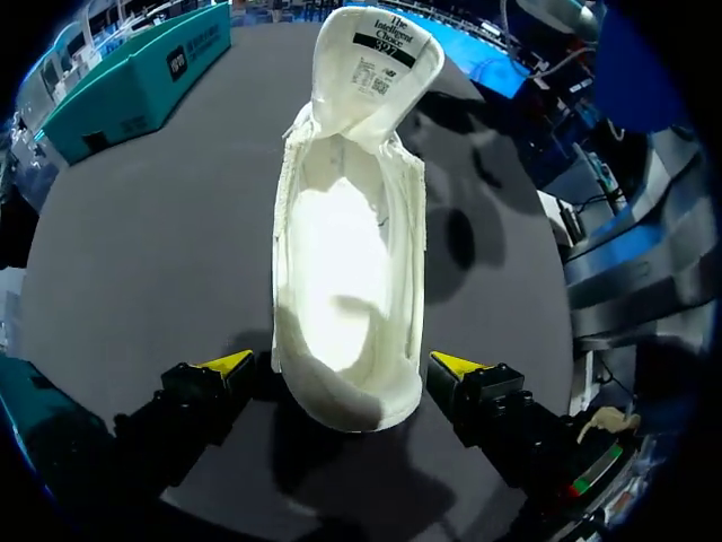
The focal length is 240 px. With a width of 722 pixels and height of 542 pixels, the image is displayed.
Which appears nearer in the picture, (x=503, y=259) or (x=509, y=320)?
(x=509, y=320)

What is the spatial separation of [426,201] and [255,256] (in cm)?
18.1

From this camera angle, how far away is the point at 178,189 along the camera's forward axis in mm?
199

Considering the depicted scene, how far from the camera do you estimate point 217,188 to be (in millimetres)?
207

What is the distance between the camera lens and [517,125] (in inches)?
72.53

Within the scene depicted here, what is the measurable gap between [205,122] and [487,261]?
397 mm

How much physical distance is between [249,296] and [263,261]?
0.032 metres

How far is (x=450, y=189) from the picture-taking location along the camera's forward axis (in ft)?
0.836

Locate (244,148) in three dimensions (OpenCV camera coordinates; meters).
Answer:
(-0.124, -0.139, 0.226)

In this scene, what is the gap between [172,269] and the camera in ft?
0.575

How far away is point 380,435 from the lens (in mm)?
166

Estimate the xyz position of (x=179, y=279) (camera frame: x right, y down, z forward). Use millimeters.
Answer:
(-156, 8, 174)

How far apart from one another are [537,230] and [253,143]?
396 millimetres

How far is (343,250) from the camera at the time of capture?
0.193 m

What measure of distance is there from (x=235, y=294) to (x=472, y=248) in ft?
0.774

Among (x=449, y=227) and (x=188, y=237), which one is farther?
(x=449, y=227)

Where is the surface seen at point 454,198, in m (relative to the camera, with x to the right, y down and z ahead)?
(0.117, -0.084, 0.251)

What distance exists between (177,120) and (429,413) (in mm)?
482

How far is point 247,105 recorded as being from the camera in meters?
0.251

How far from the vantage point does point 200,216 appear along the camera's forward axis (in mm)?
195

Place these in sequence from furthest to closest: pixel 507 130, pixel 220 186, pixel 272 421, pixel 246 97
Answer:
1. pixel 507 130
2. pixel 246 97
3. pixel 220 186
4. pixel 272 421

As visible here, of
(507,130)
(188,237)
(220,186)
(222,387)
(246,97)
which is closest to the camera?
(222,387)

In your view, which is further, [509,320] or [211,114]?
[211,114]
